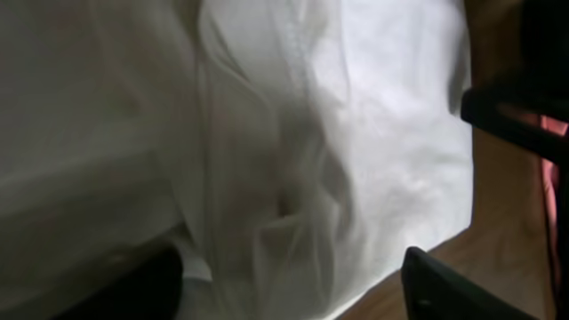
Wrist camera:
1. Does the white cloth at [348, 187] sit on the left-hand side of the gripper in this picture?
No.
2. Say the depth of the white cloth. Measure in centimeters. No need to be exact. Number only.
12
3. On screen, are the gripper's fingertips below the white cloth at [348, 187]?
Yes.
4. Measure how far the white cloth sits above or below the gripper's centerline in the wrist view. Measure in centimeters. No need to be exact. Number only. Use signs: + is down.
-1
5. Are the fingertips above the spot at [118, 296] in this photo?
Yes.
